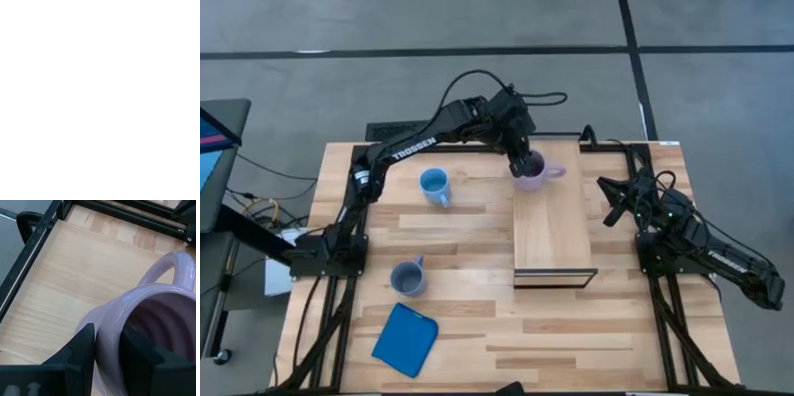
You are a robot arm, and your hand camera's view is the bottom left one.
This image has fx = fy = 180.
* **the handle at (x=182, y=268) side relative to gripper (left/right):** Right.
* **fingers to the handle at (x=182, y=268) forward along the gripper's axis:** 21 millimeters.
